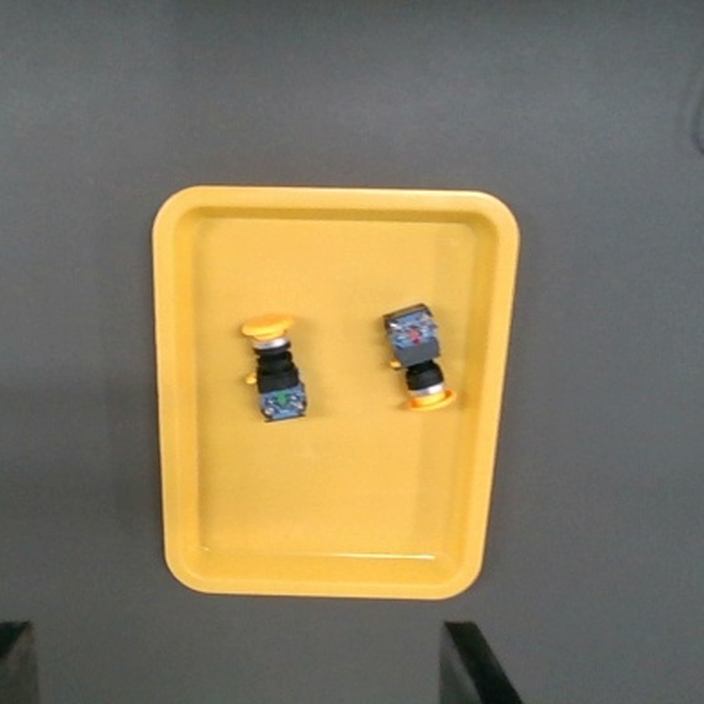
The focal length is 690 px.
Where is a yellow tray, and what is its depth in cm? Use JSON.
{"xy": [337, 508], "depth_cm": 59.8}
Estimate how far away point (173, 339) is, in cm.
52.9
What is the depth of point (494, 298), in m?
0.51
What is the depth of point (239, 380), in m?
0.56
